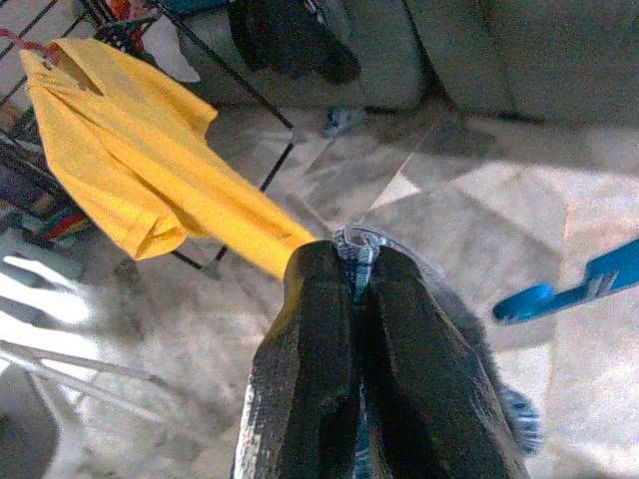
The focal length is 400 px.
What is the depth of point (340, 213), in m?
1.048
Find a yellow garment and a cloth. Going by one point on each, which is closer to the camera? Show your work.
Yellow garment: at (123, 130), depth ≈ 55.0 cm
Cloth: at (283, 35), depth ≈ 67.0 cm
Comparison: 55.0 < 67.0
Answer: yellow garment
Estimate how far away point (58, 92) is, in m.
0.494
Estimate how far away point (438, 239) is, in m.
0.908
